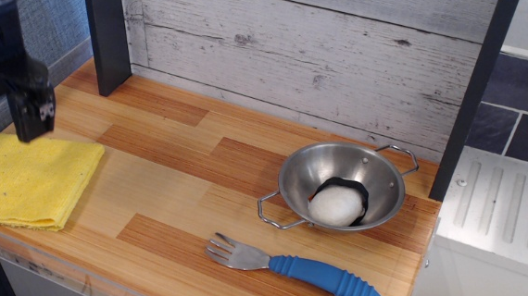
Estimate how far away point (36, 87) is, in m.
0.362
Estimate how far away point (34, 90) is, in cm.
36.3
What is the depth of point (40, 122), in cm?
41.1
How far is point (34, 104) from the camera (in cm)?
37.7
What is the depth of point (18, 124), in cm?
39.3
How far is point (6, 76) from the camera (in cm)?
36.4
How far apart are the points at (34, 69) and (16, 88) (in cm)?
2.5
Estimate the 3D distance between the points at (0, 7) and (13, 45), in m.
0.035
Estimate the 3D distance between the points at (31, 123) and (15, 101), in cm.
3.4
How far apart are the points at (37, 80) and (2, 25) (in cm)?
3.9
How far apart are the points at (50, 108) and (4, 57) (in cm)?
4.4
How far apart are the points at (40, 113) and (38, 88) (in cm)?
2.2
